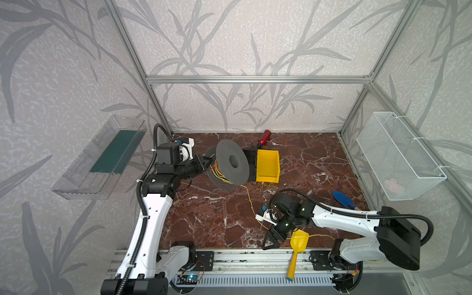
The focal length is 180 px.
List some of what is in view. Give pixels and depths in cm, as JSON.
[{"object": "white wire basket", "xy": [406, 166], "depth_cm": 63.1}, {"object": "red handled screwdriver", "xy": [266, 135], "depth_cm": 116.7}, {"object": "blue wooden handled tool", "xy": [344, 200], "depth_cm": 92.4}, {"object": "pink item in basket", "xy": [391, 184], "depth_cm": 74.4}]
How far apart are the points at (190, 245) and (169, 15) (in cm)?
92.5
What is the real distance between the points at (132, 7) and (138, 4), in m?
0.03
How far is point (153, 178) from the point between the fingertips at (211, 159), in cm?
26.3
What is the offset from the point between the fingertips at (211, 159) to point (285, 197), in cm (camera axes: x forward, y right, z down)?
-6.8, 28.1, 13.3
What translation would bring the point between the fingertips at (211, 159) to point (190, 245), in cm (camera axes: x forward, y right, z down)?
-6.7, -6.3, 30.8
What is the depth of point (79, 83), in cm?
61.0
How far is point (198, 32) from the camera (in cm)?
81.5
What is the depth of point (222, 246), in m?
0.79
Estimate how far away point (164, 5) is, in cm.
73.7
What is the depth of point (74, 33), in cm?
59.6
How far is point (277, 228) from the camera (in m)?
0.69
